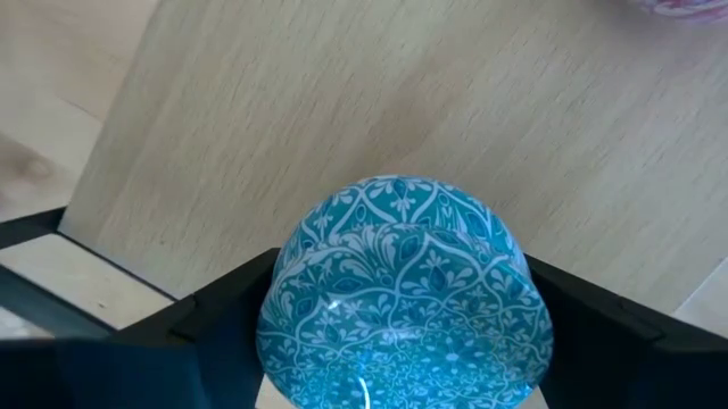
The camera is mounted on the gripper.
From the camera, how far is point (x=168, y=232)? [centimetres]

12.7 centimetres

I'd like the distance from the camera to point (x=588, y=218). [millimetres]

115 millimetres

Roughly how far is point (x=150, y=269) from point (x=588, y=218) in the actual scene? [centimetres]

14.8 centimetres

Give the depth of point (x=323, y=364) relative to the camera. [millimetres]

72 millimetres

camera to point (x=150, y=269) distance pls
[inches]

5.1 inches

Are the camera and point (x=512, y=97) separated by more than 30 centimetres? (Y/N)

N

